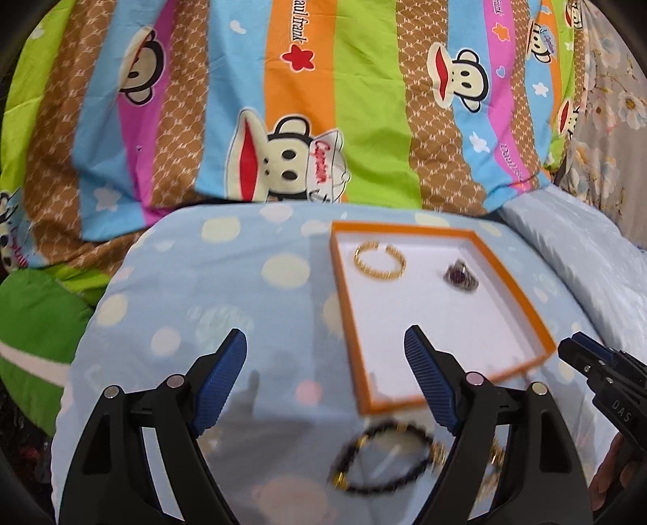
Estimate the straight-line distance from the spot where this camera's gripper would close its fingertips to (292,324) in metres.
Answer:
0.085

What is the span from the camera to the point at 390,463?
0.401ft

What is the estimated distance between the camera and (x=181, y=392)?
0.211ft

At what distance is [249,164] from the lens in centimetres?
38.6

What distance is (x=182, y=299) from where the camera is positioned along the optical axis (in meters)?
0.213

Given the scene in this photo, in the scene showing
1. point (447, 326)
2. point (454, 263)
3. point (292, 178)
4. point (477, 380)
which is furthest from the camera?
point (292, 178)

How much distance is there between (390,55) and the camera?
383 millimetres

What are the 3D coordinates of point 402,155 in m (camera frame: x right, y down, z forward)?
(0.153, -0.208, 0.435)

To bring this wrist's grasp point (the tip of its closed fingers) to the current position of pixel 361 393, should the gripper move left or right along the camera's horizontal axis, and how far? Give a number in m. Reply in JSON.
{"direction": "right", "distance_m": 0.026}

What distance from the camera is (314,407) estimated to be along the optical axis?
0.155 metres

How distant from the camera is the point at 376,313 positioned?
0.224 m

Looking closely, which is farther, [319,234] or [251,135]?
[251,135]

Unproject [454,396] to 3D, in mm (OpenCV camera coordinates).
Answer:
(43, 44, 65)

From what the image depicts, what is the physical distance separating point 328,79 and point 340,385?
484mm

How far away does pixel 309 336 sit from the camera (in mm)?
202

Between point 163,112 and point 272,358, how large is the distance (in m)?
0.503

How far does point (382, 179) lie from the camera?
0.432m

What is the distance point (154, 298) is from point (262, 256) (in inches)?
5.04

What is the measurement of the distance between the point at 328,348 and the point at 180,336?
128mm

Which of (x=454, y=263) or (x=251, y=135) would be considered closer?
(x=454, y=263)

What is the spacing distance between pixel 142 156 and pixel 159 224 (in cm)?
20.2

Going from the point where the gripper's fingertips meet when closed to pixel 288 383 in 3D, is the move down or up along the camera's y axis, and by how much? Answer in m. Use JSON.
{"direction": "down", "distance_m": 0.055}

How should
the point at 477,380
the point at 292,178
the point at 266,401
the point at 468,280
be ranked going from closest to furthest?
the point at 477,380
the point at 266,401
the point at 468,280
the point at 292,178

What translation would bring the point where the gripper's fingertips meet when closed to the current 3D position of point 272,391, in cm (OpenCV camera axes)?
(-3.7, 5.9, 3.1)

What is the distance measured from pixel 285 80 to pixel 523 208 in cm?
54.1

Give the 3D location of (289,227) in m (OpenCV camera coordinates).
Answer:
(-0.043, -0.045, 0.318)

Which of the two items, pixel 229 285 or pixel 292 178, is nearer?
pixel 229 285
